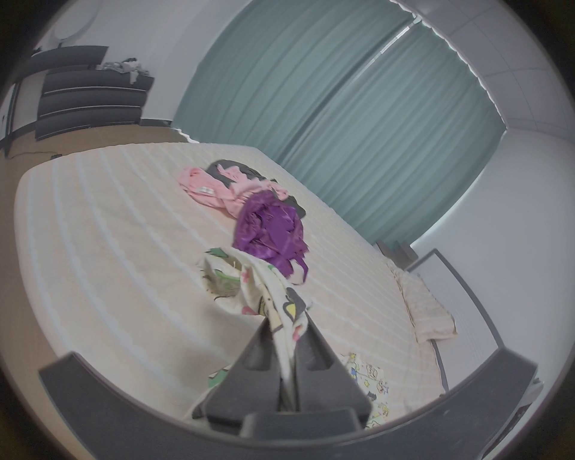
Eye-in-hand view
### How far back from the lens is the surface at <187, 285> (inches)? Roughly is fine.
9 in

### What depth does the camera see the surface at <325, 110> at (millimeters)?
1171 mm

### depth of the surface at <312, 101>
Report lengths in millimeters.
1164 mm

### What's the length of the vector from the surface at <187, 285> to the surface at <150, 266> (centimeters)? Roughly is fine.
7 cm

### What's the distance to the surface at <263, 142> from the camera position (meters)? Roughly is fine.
1.43 m

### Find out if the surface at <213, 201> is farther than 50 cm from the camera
no

